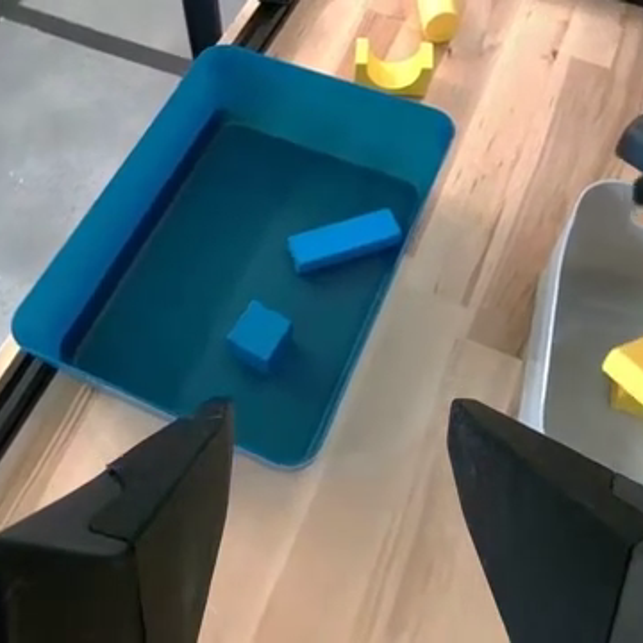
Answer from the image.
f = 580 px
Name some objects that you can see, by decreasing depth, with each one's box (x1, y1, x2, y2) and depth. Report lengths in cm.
1. yellow arch block: [355, 38, 434, 98], 45.6 cm
2. blue plastic tray: [13, 46, 454, 468], 44.6 cm
3. blue rectangular block: [288, 209, 402, 275], 39.7 cm
4. blue rectangular block: [227, 300, 291, 373], 34.9 cm

